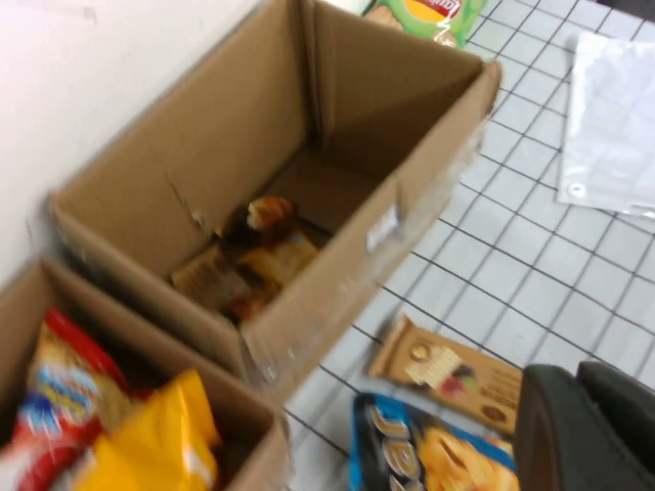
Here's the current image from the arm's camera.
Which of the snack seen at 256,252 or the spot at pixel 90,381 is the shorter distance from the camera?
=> That's the spot at pixel 90,381.
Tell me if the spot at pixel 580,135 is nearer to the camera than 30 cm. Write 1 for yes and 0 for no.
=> 0
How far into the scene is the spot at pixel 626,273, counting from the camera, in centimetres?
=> Somewhere near 59.4 cm.
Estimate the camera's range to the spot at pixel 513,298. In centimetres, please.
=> It's roughly 58.7 cm from the lens.
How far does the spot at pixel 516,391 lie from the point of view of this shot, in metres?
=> About 0.521 m from the camera.
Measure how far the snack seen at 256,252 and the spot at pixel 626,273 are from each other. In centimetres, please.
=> I get 35.5 cm.
